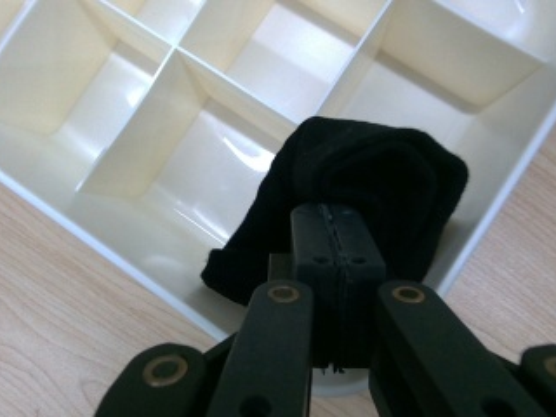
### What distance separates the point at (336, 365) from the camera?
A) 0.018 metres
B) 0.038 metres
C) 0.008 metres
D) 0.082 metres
D) 0.082 metres

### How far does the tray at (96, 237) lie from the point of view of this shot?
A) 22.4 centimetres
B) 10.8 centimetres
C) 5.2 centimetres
B) 10.8 centimetres

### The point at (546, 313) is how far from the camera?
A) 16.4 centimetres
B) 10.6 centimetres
A) 16.4 centimetres

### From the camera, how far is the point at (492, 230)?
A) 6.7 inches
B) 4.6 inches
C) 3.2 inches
A) 6.7 inches

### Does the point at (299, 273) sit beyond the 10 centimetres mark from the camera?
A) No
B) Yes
A) No

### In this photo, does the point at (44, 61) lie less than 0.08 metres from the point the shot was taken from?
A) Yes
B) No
B) No

